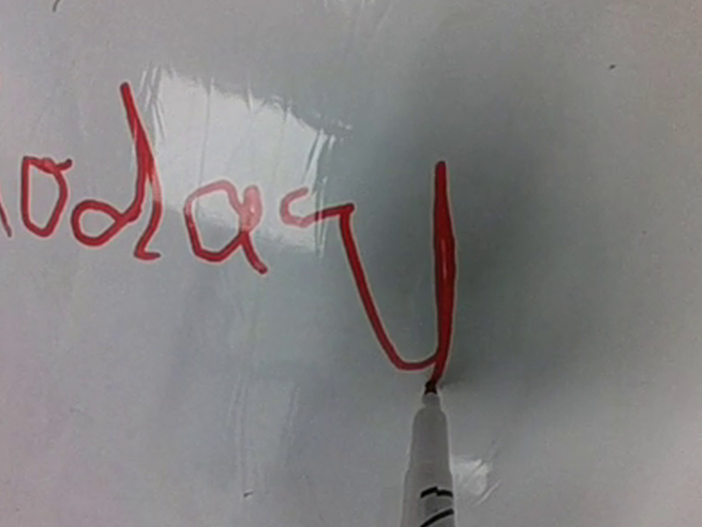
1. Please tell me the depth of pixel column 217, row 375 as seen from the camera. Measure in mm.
Approximately 165 mm.
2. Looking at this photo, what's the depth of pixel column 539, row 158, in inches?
Approximately 5.4 in.
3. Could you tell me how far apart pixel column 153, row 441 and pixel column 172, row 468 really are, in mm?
Approximately 11 mm.
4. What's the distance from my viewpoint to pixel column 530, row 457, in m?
Approximately 0.164 m.
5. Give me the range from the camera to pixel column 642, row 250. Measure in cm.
Approximately 14.0 cm.
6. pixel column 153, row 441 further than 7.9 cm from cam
Yes.
